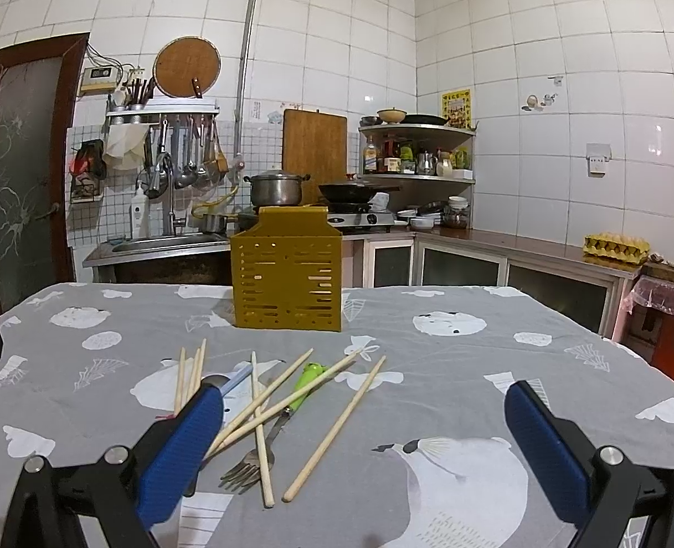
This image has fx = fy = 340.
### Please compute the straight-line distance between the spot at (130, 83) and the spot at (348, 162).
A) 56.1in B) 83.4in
A

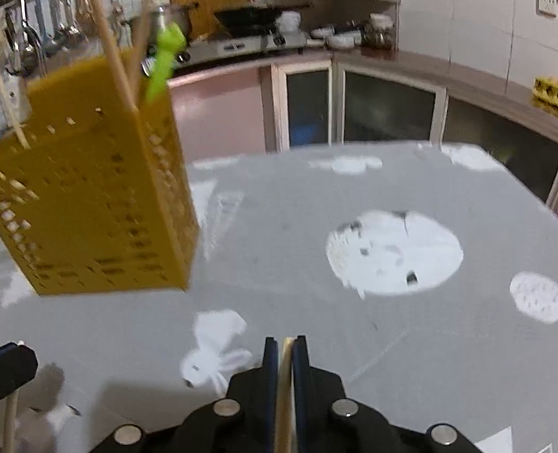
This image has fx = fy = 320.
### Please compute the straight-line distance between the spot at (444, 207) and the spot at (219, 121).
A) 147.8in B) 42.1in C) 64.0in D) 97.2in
B

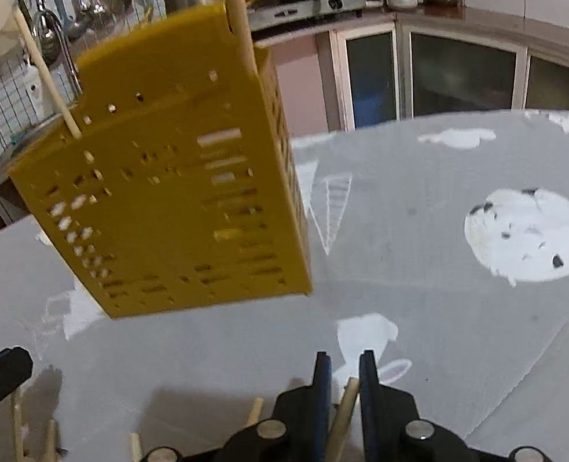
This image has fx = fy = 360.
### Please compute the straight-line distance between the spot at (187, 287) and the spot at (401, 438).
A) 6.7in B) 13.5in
A

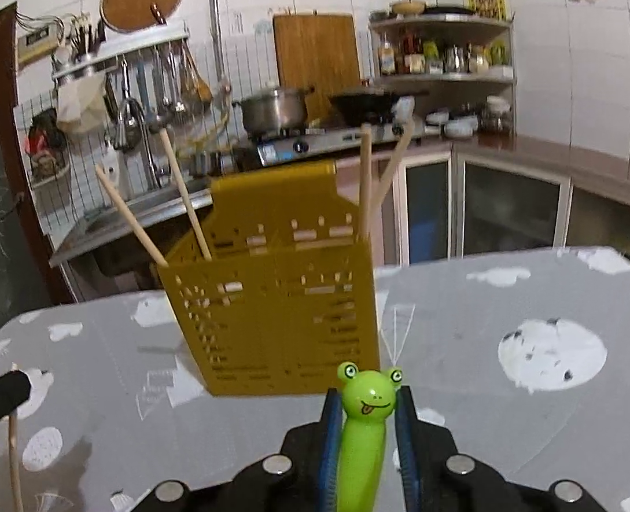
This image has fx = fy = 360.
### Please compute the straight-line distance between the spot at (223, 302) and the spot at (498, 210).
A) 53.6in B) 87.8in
A

